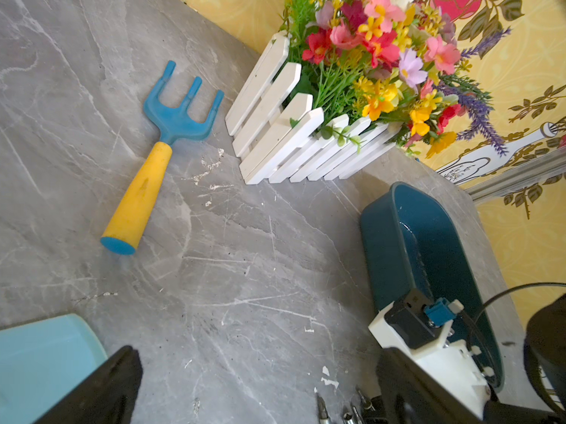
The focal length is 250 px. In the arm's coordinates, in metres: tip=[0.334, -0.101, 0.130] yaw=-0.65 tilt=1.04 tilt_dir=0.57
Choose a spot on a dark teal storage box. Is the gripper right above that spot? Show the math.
Dark teal storage box: at (420, 221)
Spot straight below the gripper: (171, 359)
Offset right in the picture: about 0.379 m
Offset up in the picture: about 0.191 m
Picture right, in the arm's axes = (cos(yaw), sin(yaw)) = (cos(-0.65), sin(-0.65)) = (0.796, -0.605)
Picture up, in the arm's axes = (-sin(yaw), cos(yaw)) = (0.605, 0.796)
Move = offset right * picture right + offset up * picture up = 0.379 * (0.796, -0.605) + 0.191 * (0.605, 0.796) = (0.417, -0.077) m
Target = tip + move = (0.334, -0.101) + (0.417, -0.077) = (0.751, -0.178) m
Distance to move = sqrt(0.417^2 + (-0.077)^2) = 0.424 m
Lined up (within 0.02 m)? 0.424 >= 0.02, so no
